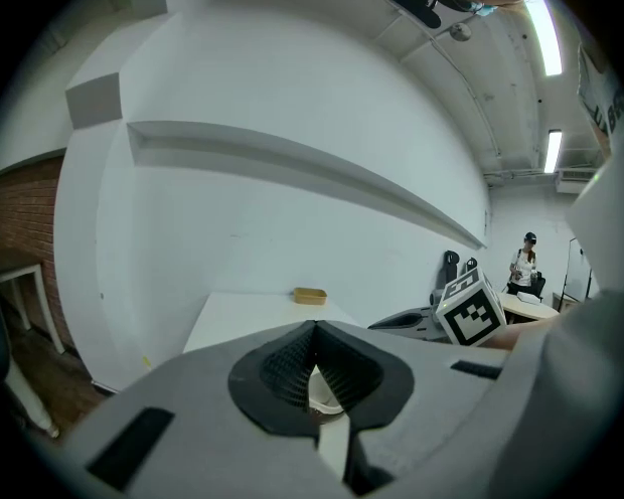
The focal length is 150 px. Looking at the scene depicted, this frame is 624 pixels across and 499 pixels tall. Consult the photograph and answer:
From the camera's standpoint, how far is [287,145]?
616mm

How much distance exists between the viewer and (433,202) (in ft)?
3.446

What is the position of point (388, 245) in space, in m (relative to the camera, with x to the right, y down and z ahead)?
(0.583, -0.025, 1.079)

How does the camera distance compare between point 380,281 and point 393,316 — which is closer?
point 393,316

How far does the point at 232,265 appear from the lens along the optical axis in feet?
2.278

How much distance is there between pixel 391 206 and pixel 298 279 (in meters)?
0.860

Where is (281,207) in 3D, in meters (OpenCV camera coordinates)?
(-0.157, -0.214, 0.753)

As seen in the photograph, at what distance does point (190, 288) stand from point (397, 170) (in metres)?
1.361

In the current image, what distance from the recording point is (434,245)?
1.378 meters

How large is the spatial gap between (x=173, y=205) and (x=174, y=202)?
0.59 inches

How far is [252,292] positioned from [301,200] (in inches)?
21.56

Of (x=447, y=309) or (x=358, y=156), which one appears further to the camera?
(x=358, y=156)

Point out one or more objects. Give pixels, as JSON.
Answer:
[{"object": "cup", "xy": [321, 388]}]

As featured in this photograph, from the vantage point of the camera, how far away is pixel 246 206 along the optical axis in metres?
0.687

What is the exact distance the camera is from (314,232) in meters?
0.837

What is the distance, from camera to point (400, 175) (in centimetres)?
85.5

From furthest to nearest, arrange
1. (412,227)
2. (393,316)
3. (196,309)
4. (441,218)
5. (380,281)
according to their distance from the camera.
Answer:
(441,218) → (412,227) → (380,281) → (196,309) → (393,316)

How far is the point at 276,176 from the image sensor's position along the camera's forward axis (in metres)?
0.724
